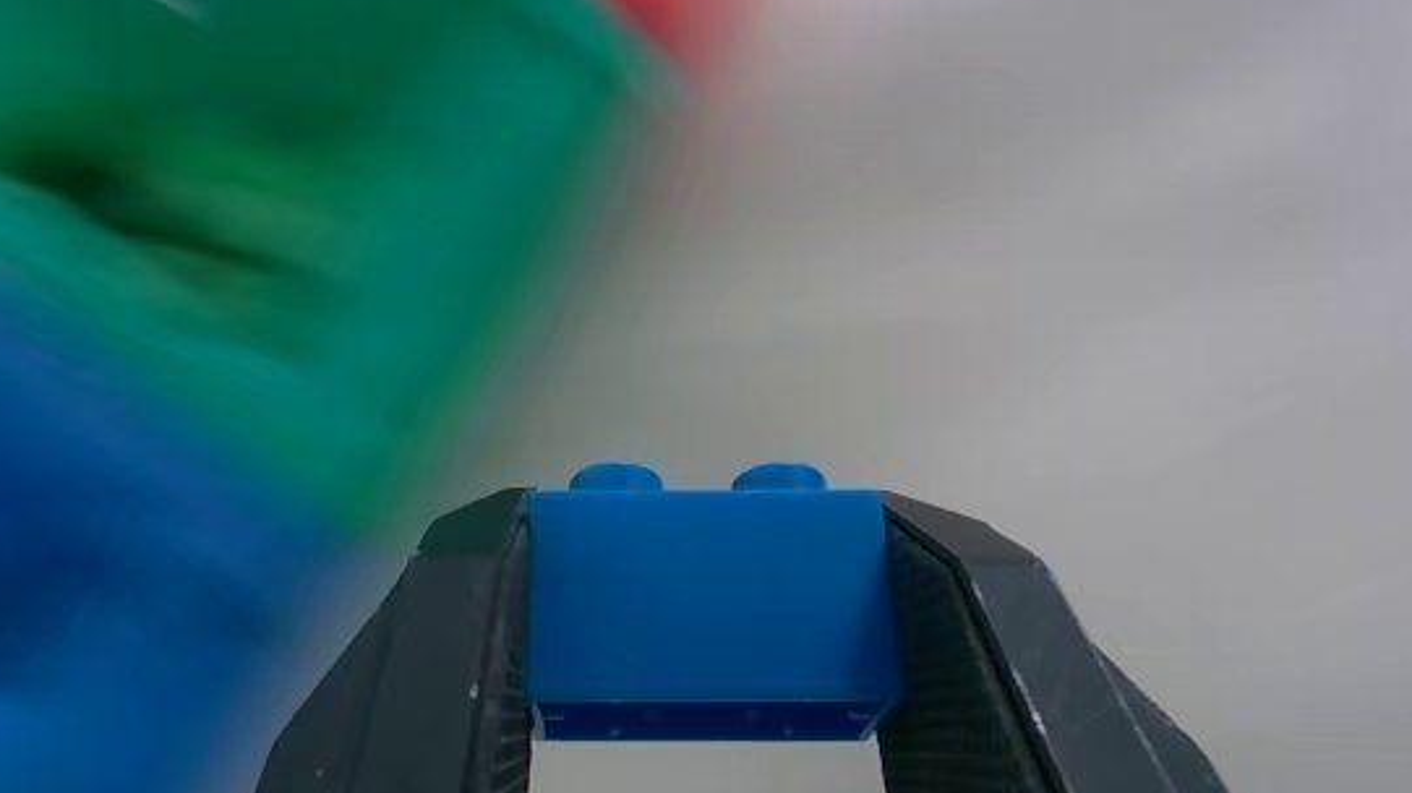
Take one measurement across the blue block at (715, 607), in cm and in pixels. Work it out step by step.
True size ~ 2.2 cm
Opposite edges: (715, 491), (715, 739)
Size in the image = 739 - 491 = 248 px
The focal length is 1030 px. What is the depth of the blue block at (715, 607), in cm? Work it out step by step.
Distance = focal length * true size / size in the image = 1030 * 2.2 / 248 = 9.1 cm
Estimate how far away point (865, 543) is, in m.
0.09
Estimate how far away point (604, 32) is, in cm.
21.2
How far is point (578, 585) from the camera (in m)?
0.09
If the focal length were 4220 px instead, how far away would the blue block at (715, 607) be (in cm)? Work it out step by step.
Distance = focal length * true size / size in the image = 4220 * 2.2 / 248 = 37.4 cm
